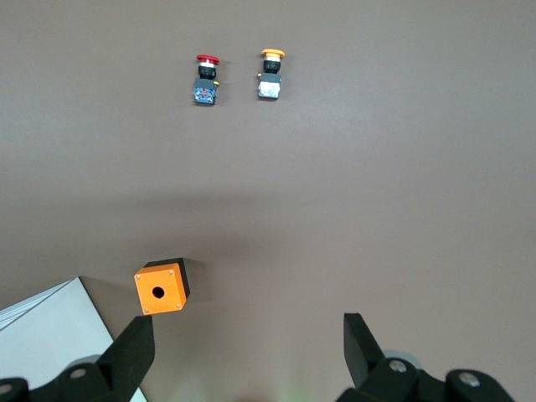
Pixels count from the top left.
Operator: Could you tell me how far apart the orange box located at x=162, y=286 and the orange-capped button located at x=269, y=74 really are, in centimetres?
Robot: About 41.0 centimetres.
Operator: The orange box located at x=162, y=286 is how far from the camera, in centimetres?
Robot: The camera is 57.1 centimetres from the orange box located at x=162, y=286.
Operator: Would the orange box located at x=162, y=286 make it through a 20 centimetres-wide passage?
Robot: yes
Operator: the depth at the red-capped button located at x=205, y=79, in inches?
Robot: 21.4 inches, roughly.
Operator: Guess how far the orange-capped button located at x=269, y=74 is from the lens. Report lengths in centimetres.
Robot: The depth is 54.0 centimetres.
